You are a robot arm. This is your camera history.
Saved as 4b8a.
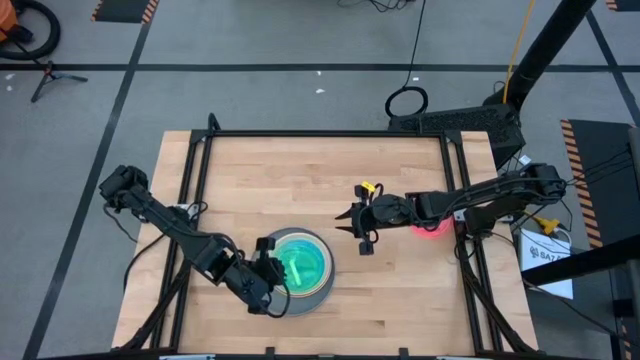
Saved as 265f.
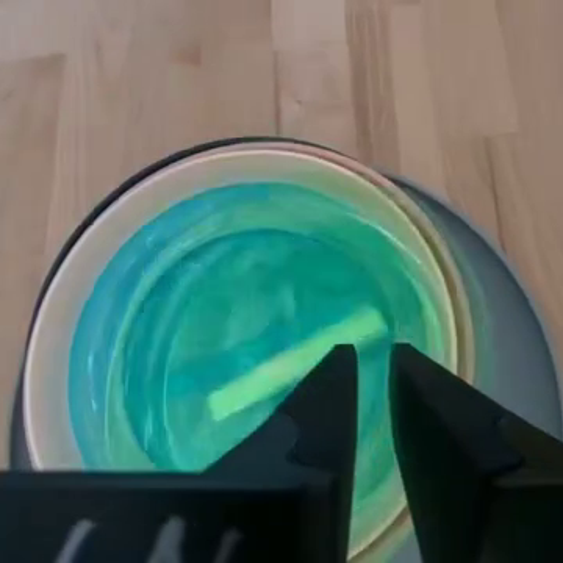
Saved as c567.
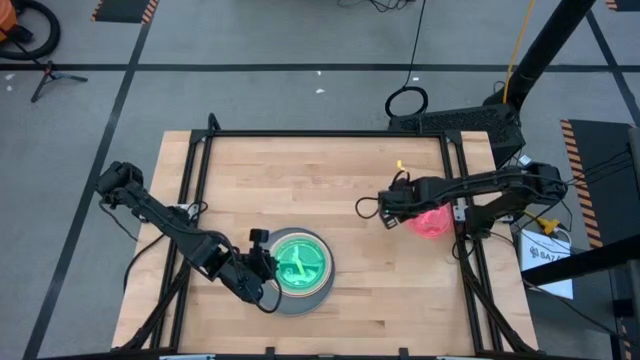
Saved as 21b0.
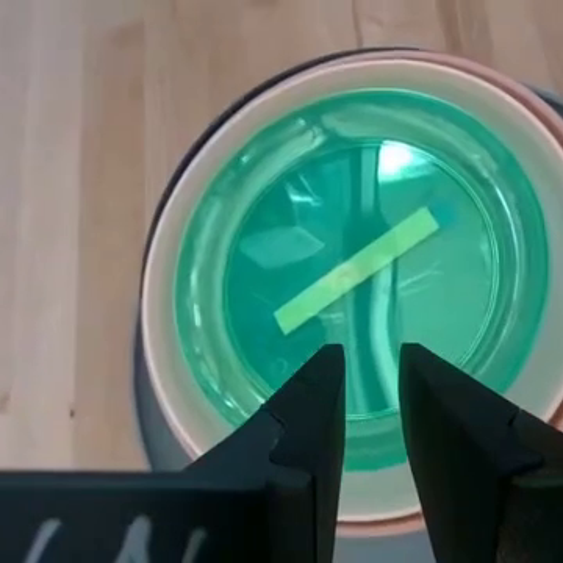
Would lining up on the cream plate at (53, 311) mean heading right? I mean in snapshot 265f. no
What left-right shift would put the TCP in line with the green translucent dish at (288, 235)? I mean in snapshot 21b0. left by 2.6 centimetres
